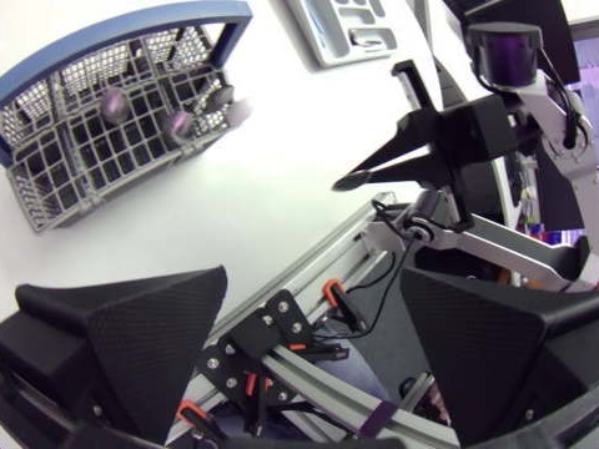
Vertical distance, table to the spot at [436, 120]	0.253 m.
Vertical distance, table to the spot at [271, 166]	0.000 m.
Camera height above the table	0.360 m.
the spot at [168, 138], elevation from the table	0.122 m.
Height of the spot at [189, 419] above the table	0.055 m.
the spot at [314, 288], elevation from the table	0.037 m.
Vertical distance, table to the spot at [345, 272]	0.038 m.
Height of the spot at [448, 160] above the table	0.255 m.
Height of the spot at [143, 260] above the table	0.000 m.
